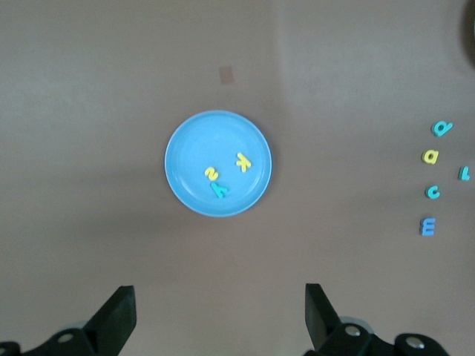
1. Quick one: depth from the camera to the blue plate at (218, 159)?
approx. 548 mm
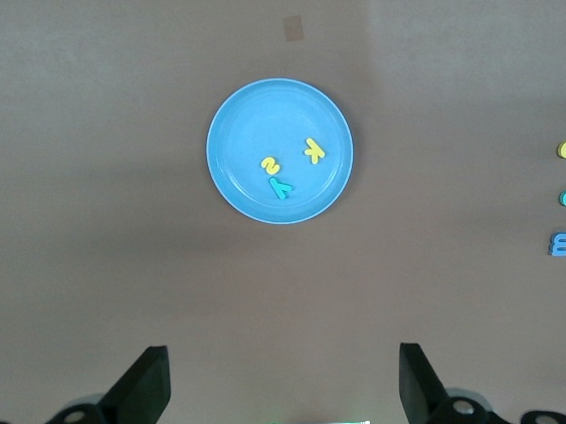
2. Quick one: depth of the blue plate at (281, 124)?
approx. 534 mm
